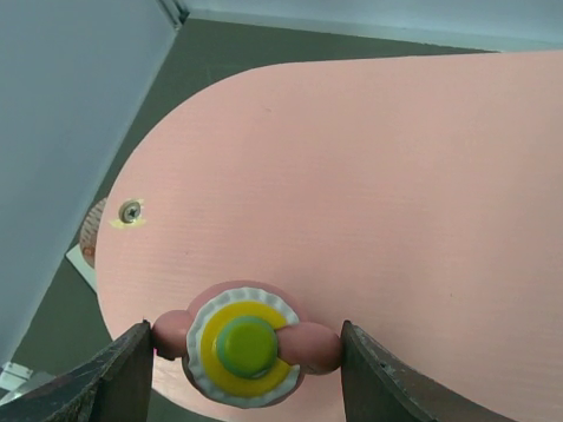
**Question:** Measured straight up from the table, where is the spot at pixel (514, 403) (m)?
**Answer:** Approx. 0.000 meters

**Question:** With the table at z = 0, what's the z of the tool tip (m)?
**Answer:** Approx. 0.043 meters

